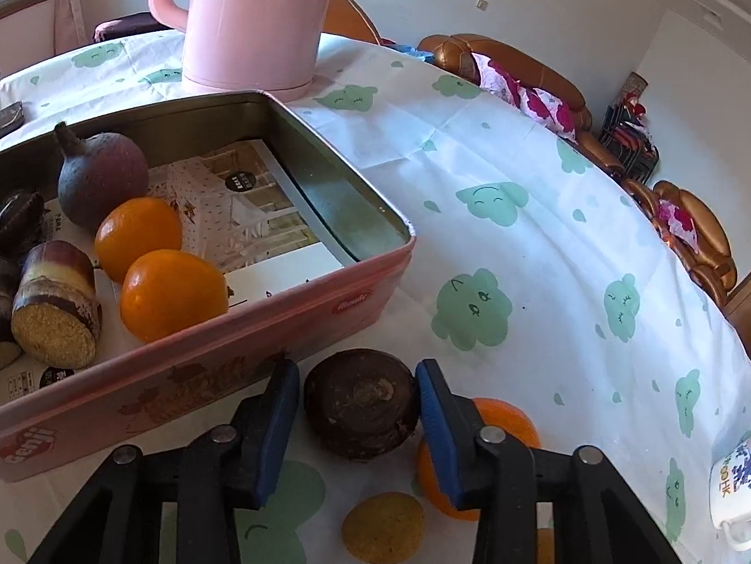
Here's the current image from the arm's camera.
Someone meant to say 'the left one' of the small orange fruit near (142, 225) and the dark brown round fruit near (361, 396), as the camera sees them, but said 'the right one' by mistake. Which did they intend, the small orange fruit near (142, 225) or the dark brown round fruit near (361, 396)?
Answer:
The small orange fruit.
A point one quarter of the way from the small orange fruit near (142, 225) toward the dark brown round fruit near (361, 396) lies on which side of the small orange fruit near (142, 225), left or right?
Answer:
Right.
